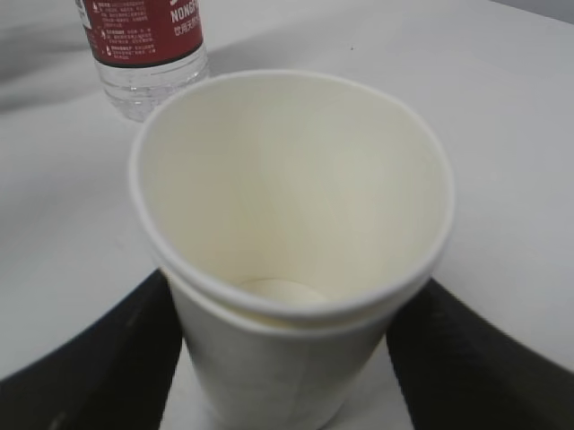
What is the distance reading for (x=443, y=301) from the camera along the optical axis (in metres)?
0.096

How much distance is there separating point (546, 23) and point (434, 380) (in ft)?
1.288

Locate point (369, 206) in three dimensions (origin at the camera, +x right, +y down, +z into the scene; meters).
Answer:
(0.022, 0.002, 0.121)

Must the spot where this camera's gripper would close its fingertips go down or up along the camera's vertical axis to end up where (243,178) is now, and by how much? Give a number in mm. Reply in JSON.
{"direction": "up", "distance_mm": 31}

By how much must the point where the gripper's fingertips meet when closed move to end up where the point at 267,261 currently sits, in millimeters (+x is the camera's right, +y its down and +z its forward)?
(-6, -3, 36)

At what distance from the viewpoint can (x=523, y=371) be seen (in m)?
0.071

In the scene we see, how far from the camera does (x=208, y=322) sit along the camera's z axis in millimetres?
83

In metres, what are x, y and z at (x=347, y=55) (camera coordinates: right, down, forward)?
(0.045, -0.111, 0.343)

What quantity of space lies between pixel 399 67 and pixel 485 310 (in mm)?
207

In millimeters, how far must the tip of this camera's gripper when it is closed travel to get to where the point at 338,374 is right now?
28

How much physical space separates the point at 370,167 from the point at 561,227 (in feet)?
0.456

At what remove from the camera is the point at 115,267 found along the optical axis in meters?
0.192

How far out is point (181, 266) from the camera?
7.7 centimetres

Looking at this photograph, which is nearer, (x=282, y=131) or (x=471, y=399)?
(x=471, y=399)

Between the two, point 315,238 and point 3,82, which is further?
point 3,82

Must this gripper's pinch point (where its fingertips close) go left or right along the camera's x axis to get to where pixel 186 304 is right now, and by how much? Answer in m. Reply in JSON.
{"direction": "left", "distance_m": 0.019}

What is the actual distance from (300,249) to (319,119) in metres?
0.050

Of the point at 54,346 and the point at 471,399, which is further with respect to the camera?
the point at 54,346

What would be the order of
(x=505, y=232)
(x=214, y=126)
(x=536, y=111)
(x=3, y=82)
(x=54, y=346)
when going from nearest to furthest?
(x=214, y=126) < (x=54, y=346) < (x=505, y=232) < (x=536, y=111) < (x=3, y=82)

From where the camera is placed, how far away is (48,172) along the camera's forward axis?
0.243 meters

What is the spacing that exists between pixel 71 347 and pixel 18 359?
0.107 m

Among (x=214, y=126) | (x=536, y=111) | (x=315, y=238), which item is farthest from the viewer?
(x=536, y=111)

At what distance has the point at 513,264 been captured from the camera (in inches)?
7.46

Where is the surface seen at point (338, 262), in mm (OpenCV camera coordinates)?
(16, 21, 142)

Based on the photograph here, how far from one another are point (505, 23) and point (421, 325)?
1.211 feet

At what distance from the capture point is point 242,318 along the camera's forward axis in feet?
0.254

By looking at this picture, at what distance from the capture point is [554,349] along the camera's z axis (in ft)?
0.527
